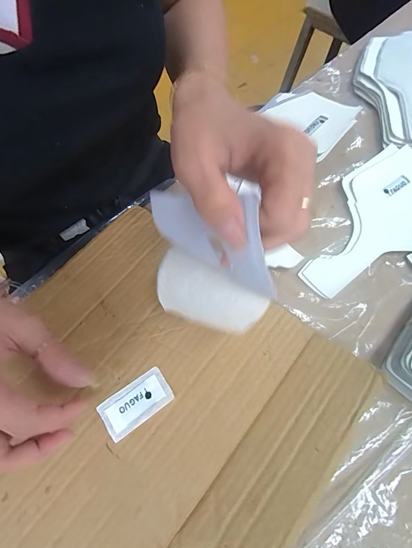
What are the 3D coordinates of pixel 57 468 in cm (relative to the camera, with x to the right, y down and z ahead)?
(-11.1, 14.6, 22.7)

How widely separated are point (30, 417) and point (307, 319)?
0.721ft

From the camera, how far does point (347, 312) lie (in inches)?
10.69

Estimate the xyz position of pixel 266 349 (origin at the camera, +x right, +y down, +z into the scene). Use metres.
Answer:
(0.052, 0.065, 0.260)

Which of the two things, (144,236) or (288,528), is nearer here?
(288,528)

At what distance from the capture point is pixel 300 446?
0.222 metres

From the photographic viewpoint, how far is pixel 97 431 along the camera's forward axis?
0.773 ft

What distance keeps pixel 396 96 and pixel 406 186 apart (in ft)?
0.423

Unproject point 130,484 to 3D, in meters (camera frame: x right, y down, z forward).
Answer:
(-0.056, 0.155, 0.222)

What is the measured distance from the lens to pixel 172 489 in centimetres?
22.0

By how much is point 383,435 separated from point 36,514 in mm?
265

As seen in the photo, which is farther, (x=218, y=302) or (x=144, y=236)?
(x=144, y=236)

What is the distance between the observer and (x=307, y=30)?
877mm

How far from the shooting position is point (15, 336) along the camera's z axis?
197 millimetres

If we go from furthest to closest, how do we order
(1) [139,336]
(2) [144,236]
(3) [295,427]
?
(2) [144,236] → (1) [139,336] → (3) [295,427]

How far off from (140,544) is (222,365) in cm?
13.3

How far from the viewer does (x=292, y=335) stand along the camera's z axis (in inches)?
10.41

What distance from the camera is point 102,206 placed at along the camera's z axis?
322mm

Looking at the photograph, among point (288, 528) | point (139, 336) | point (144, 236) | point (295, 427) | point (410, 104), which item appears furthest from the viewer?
point (410, 104)

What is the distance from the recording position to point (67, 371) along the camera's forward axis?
20.1 cm

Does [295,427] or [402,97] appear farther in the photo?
[402,97]

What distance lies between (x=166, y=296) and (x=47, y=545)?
0.625 feet

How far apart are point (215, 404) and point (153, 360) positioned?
0.063 meters
